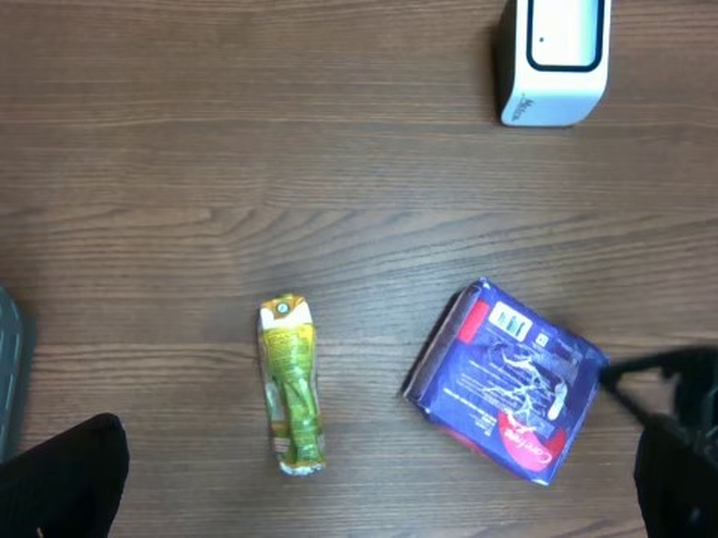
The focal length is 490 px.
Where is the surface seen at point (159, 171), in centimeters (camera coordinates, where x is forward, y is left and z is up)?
(45.5, 18.5, 9.1)

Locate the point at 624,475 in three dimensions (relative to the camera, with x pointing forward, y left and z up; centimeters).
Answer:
(43.0, -24.1, -18.8)

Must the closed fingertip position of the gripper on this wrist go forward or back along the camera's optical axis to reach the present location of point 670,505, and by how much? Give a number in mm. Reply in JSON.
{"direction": "back", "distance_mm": 19}

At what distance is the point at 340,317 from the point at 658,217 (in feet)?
1.108

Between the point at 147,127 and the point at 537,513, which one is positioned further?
the point at 147,127

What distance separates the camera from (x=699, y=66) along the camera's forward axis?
1.700 ft

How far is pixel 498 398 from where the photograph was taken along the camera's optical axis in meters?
0.380

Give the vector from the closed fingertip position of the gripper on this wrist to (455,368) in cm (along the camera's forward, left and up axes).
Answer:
(28.5, -7.4, -4.4)

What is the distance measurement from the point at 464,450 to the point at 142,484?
0.273 metres

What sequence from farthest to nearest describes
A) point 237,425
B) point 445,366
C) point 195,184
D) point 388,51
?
point 388,51 > point 195,184 > point 237,425 > point 445,366

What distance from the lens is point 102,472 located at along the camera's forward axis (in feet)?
0.294

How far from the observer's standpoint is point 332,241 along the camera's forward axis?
45.4cm

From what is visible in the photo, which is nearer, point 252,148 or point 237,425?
point 237,425

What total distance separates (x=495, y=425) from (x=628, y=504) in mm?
170

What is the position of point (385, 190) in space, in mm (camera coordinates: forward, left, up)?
(467, -25, 75)

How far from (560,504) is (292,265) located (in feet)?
1.051

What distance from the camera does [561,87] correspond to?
43.3 cm

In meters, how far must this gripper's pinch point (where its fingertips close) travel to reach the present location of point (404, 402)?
0.347

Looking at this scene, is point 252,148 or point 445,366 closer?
point 445,366

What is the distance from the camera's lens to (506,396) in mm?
381

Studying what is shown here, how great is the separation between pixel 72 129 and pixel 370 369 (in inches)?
13.96

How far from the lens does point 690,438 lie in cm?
7.8

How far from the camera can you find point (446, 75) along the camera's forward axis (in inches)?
19.46

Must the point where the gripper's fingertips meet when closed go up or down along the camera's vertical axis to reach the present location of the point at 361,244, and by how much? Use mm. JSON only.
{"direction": "up", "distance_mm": 57}

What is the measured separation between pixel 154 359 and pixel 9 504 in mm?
378

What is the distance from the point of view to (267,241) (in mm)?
449

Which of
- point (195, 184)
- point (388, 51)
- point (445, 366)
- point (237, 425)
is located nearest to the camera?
point (445, 366)
